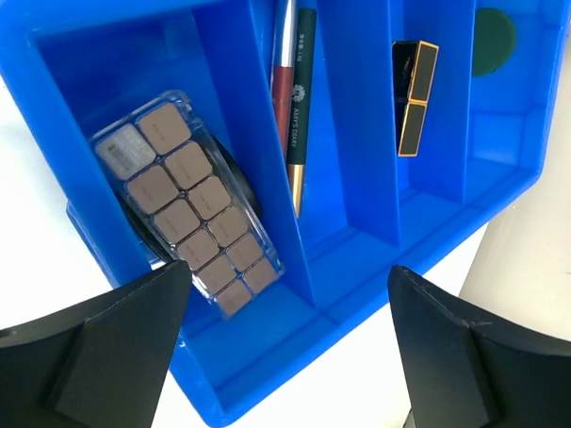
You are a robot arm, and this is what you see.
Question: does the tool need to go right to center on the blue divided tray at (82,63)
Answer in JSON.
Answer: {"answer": false}

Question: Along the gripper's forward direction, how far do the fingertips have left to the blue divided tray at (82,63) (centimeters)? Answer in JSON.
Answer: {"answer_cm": 8.3}

